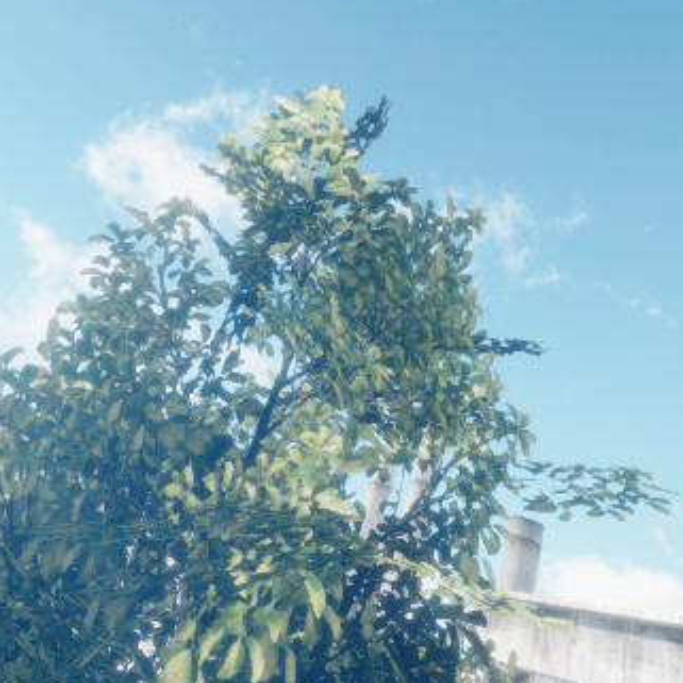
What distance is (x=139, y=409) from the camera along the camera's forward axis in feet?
10.3

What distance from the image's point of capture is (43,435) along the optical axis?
271 centimetres

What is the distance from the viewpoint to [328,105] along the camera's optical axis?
17.5ft

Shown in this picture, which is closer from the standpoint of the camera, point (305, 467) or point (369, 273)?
point (305, 467)

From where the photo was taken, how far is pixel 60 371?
2.80 meters

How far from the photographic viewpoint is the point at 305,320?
4.49 meters

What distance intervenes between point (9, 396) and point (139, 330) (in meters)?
1.57

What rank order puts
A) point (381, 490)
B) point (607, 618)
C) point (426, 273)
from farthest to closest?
point (381, 490)
point (607, 618)
point (426, 273)

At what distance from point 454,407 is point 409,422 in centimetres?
44

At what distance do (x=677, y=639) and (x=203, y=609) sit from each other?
2094 centimetres

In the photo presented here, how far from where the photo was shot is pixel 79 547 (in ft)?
9.26

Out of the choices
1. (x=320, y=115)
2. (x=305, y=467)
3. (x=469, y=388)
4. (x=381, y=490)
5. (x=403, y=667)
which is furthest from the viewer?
(x=381, y=490)

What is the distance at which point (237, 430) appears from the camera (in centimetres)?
588

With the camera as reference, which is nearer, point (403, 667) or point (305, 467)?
point (305, 467)

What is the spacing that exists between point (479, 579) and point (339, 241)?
2.38 metres

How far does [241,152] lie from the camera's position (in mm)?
5408

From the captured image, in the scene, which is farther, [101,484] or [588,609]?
[588,609]

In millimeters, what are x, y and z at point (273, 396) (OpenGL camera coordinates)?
(-548, -388, -5359)

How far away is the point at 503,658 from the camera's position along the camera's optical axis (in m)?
25.7

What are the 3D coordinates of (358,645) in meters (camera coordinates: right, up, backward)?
(0.04, -1.33, -3.42)

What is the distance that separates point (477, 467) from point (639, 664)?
65.5 feet

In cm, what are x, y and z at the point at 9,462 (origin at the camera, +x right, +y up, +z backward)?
(-128, -46, -258)

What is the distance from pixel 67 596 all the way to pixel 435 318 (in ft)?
8.44
